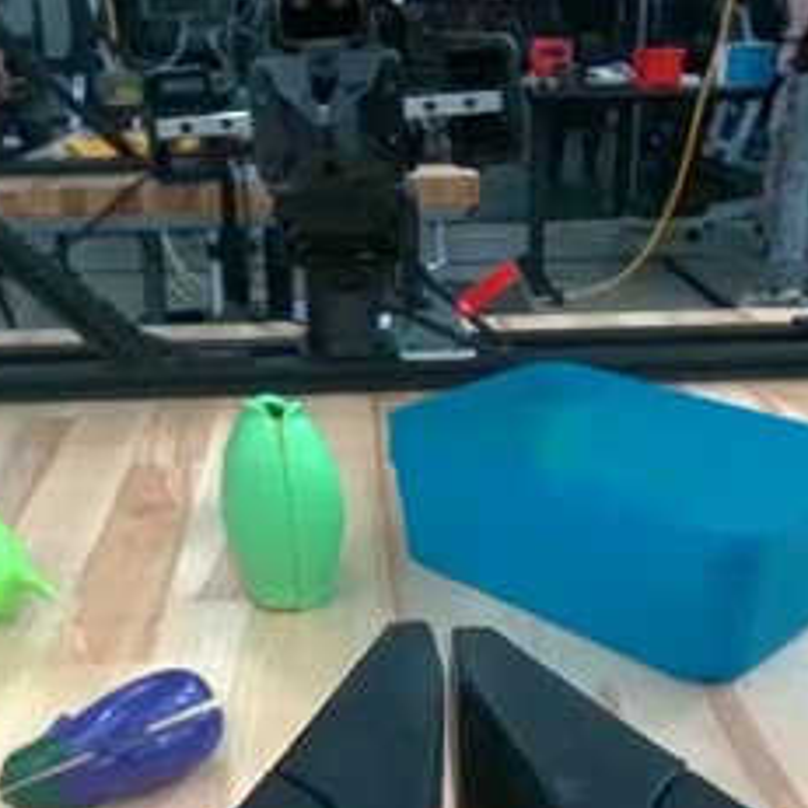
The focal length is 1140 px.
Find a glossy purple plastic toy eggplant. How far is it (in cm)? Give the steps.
Pixel: (113, 750)
Opposite edges: (8, 803), (211, 702)
Span in the image = √((211 - 8)² + (803 - 702)²) = 227 px
Real span ≈ 7.1 cm
Distance = focal length × real span / span in the image = 1140 × 7.1 / 227 = 35.7 cm
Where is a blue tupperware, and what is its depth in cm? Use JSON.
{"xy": [652, 512], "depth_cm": 42.0}
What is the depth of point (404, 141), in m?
0.554
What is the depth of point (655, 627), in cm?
43.8
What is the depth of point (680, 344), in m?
0.797
